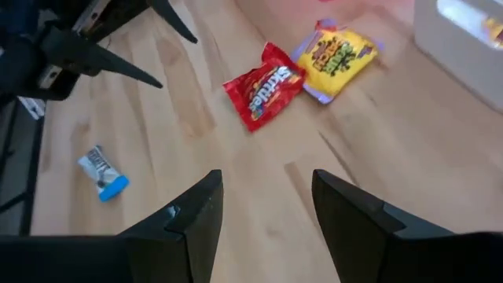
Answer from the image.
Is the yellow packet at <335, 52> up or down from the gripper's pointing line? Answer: It's up in the gripper's frame.
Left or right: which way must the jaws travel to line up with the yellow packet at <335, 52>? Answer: My answer: right.
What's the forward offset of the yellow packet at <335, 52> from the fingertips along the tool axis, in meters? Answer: About 0.167 meters.
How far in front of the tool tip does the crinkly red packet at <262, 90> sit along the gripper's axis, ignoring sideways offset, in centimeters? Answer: 16.7 centimeters in the pointing direction.
